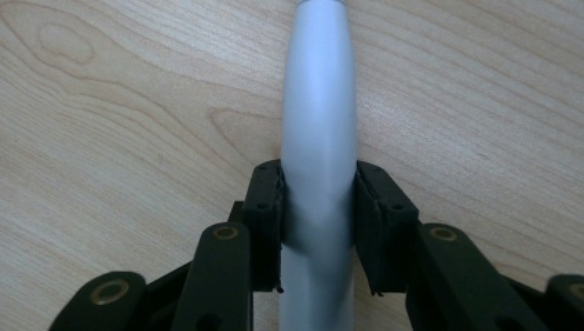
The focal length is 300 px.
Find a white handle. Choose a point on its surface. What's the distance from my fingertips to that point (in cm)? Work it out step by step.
Where the fingertips would meet: pixel (315, 182), depth: about 11.2 cm
White handle: pixel (317, 138), depth: about 8.2 cm
Ahead = object depth - fingertip depth = 8.2 - 11.2 = -3.0 cm
Right of the fingertips: about -0.2 cm
Down from the fingertips: about -1.4 cm
Distance = sqrt(ahead^2 + right^2 + down^2) = sqrt((-3.0)^2 + (-0.2)^2 + (-1.4)^2) = 3.3 cm
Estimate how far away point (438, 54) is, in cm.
10.5
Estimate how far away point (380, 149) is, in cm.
10.9
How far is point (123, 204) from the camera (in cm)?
11.9
